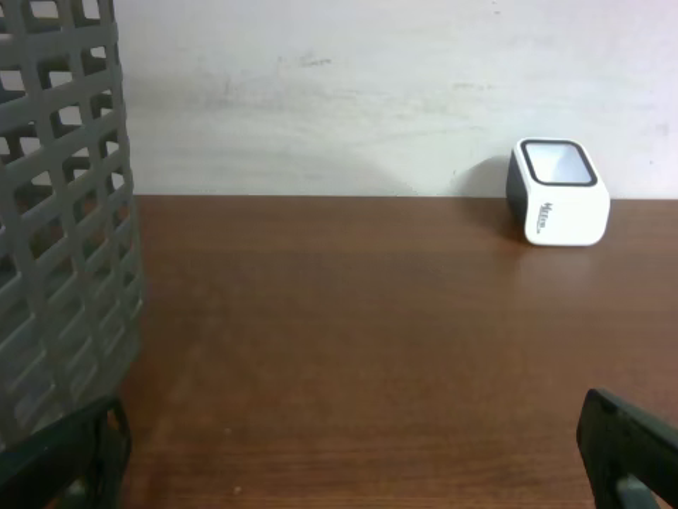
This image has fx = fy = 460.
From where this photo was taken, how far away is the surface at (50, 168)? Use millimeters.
I'd estimate 219 millimeters.
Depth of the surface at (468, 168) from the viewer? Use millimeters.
Somewhere near 613 millimeters.
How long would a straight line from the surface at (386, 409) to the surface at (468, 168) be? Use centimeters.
They're about 40.0 centimeters apart.
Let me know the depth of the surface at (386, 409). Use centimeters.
Maybe 31.2 centimeters.
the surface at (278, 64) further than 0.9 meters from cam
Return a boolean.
false
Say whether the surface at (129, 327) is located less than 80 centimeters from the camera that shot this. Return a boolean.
true
